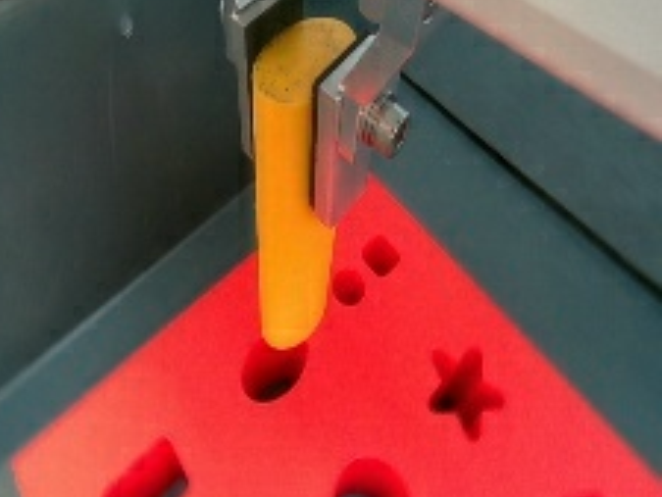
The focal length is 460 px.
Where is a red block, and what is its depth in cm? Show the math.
Position in the image: (416, 401)
Endpoints: (75, 408), (589, 408)
Size in pixels = 589 − 75 = 514 px
Actual size ≈ 25.0 cm
Depth = focal length × actual size ÷ size in pixels = 460 × 25.0 ÷ 514 = 22.4 cm
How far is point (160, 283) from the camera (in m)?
0.313
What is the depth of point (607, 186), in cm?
31.2
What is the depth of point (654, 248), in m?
0.299
